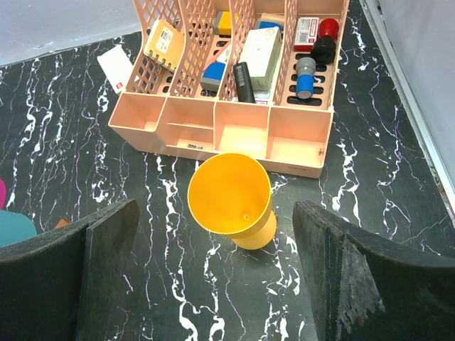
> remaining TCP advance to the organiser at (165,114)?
Still 258 mm.
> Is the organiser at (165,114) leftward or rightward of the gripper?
It's left for the organiser at (165,114).
